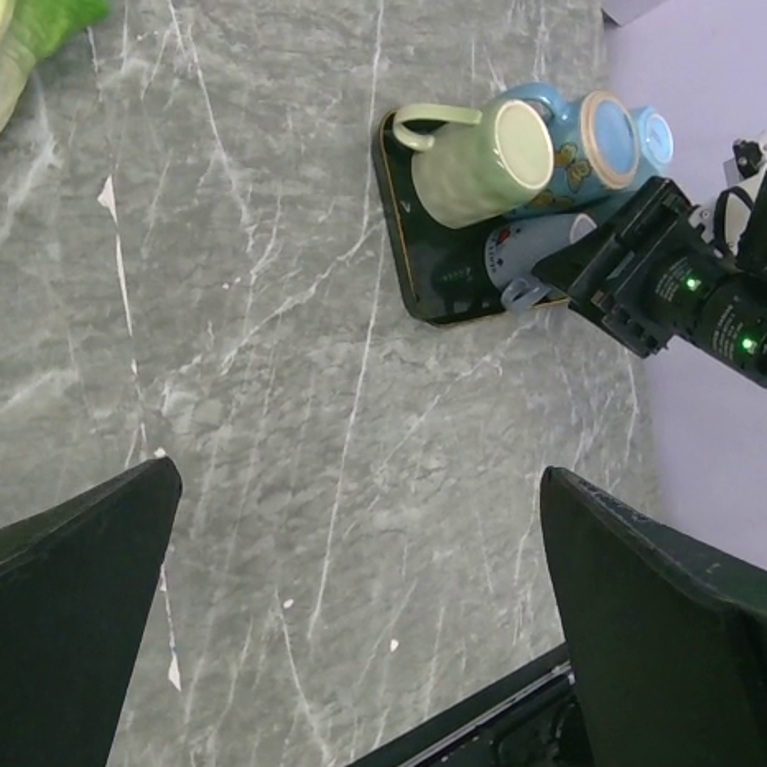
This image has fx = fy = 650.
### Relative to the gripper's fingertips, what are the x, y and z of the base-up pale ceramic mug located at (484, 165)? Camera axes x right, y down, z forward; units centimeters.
[8.6, -19.8, 34.7]

